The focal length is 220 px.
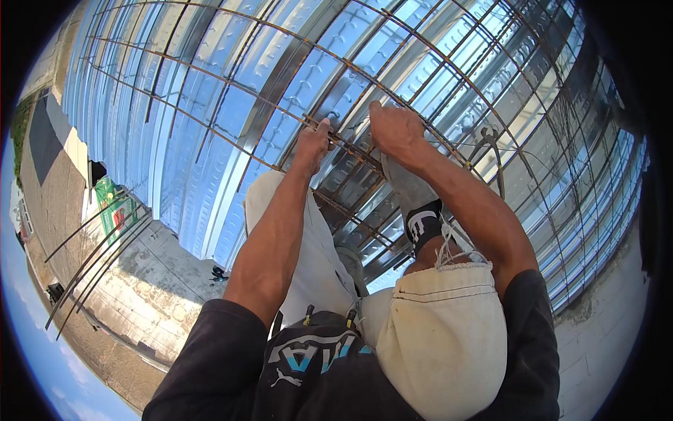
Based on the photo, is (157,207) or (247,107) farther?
(157,207)

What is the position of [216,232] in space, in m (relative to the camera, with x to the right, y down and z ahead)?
(-0.417, 0.044, 0.736)

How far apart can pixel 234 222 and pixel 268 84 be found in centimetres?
48.7

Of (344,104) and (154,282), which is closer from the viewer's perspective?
(344,104)

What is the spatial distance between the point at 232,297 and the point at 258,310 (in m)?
0.036

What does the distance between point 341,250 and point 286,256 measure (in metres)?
0.373

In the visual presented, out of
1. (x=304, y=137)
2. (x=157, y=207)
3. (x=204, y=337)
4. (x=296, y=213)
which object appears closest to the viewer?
(x=204, y=337)

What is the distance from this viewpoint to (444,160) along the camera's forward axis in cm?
27.3

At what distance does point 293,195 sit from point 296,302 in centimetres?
20.8

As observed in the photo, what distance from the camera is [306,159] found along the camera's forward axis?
0.376 meters

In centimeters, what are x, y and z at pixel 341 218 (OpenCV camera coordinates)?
(3.9, -0.7, 60.1)

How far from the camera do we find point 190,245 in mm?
771

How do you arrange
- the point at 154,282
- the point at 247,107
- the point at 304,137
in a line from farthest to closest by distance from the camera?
1. the point at 154,282
2. the point at 247,107
3. the point at 304,137

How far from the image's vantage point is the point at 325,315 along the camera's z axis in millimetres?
338

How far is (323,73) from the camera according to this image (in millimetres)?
415

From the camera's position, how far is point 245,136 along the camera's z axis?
50.2 centimetres

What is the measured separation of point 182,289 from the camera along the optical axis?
4358mm

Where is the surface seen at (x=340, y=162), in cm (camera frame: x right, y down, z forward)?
(3.2, -14.7, 53.1)

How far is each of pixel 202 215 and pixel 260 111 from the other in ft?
1.373

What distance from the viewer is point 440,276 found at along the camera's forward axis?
0.139 metres

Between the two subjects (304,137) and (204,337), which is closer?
(204,337)

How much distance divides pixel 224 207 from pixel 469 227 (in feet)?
2.231

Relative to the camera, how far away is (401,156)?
30.3 centimetres
